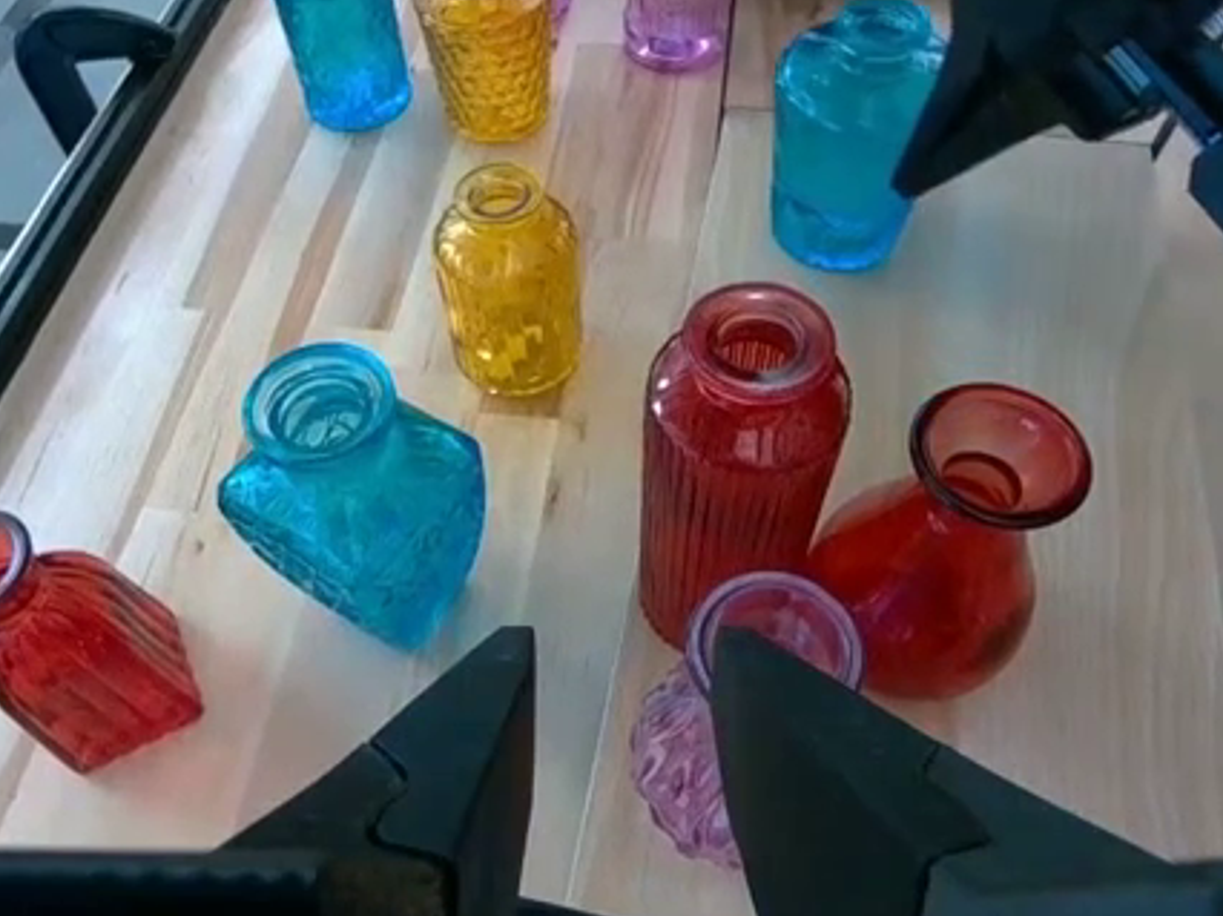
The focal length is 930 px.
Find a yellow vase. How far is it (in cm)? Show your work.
Pixel: (503, 242)
Endpoints: (499, 164), (515, 393)
Size in pixels = √((515 - 499)² + (393 - 164)²) = 230 px
Real size ≈ 9.9 cm
Distance from the camera = focal length × real size / size in pixels = 930 × 9.9 / 230 = 40.0 cm
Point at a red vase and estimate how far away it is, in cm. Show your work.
Pixel: (920, 558)
Endpoints: (890, 487), (1031, 605)
Size in pixels = √((1031 - 890)² + (605 - 487)²) = 184 px
Real size ≈ 5.4 cm
Distance from the camera = focal length × real size / size in pixels = 930 × 5.4 / 184 = 27.3 cm
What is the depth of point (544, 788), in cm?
33.8
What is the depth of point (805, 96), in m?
0.350
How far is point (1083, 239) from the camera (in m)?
0.400
